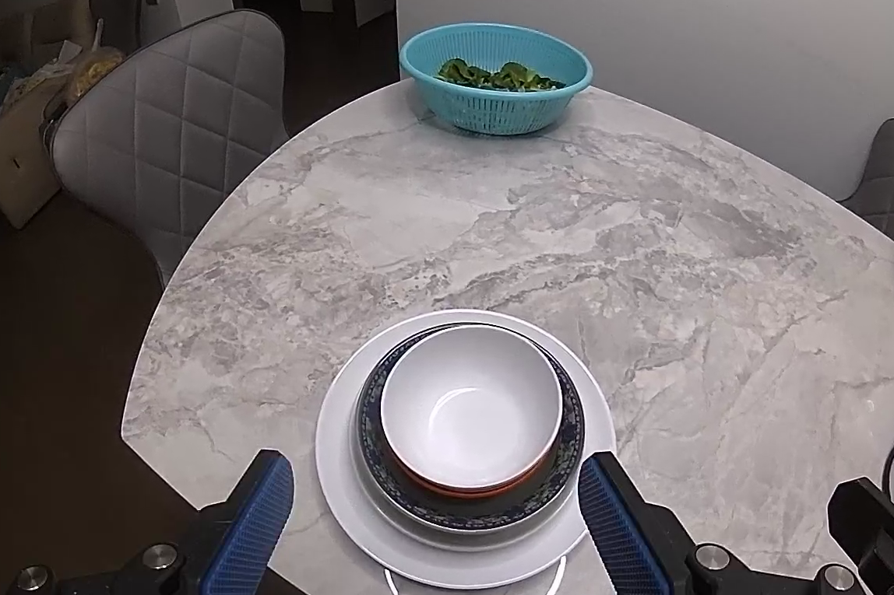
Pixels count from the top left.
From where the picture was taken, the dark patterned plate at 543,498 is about 28.0 cm away.
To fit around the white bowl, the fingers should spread 11.1 cm.
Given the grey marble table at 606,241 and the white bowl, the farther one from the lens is the grey marble table.
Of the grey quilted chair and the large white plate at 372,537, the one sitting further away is the grey quilted chair.
